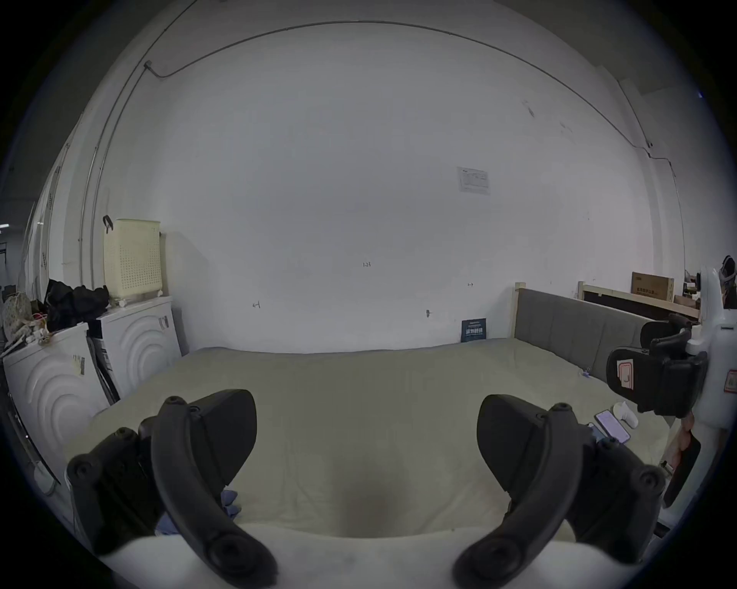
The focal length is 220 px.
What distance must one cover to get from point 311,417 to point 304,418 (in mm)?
20

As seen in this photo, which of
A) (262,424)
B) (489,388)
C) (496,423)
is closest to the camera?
(496,423)

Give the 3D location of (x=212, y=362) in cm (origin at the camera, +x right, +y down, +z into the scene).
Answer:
(-81.9, 34.9, 91.0)

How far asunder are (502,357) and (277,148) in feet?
5.455

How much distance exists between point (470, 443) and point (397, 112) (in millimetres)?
1596

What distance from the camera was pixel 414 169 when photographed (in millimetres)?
1069

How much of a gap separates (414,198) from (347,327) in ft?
2.615

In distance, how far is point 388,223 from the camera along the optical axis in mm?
1111

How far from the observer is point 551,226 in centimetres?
114.9

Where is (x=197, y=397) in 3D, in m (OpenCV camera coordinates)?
(-0.662, 0.392, 0.605)

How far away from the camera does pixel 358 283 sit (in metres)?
1.148

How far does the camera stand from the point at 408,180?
3.536ft

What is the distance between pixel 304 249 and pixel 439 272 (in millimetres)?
742

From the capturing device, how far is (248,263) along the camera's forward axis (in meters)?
1.101

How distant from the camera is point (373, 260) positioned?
44.69 inches

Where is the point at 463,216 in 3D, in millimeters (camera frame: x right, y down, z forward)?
(536, -454, 1121)

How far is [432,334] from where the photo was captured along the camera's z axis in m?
1.211

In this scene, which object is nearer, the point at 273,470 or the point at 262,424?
the point at 273,470

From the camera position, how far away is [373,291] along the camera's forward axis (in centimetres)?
115.8

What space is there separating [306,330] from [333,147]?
3.418ft

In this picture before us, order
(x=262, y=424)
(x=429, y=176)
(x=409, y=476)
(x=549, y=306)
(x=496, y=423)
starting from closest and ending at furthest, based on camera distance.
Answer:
(x=496, y=423), (x=409, y=476), (x=262, y=424), (x=549, y=306), (x=429, y=176)

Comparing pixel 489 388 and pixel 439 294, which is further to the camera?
pixel 439 294

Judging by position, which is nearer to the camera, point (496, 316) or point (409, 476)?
point (409, 476)
